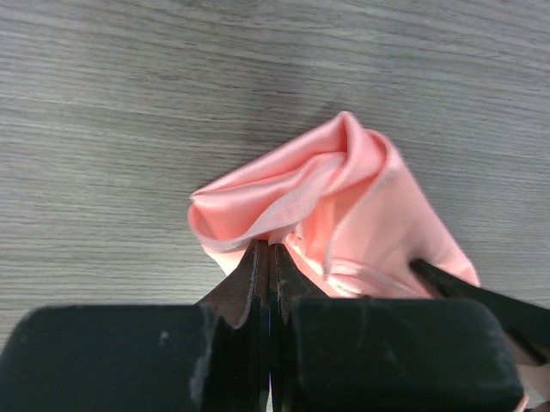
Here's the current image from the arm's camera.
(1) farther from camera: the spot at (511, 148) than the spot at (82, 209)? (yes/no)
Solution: Yes.
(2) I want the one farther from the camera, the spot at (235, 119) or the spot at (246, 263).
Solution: The spot at (235, 119).
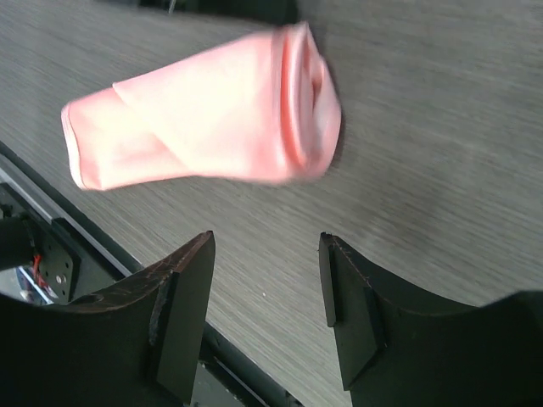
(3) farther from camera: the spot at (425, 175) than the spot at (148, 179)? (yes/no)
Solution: No.
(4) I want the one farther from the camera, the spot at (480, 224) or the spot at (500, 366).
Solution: The spot at (480, 224).
